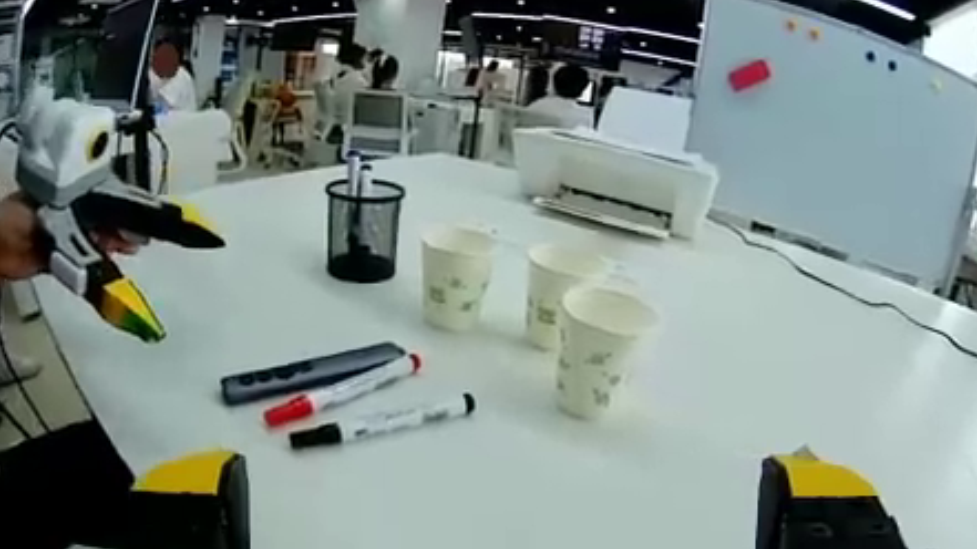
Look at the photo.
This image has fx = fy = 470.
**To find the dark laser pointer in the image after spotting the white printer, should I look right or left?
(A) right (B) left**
(B) left

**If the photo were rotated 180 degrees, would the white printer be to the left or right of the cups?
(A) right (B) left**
(B) left

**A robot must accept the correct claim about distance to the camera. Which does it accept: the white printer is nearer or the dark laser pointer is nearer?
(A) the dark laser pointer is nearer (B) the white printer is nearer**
(A) the dark laser pointer is nearer

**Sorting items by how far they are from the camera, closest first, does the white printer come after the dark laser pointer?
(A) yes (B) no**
(A) yes

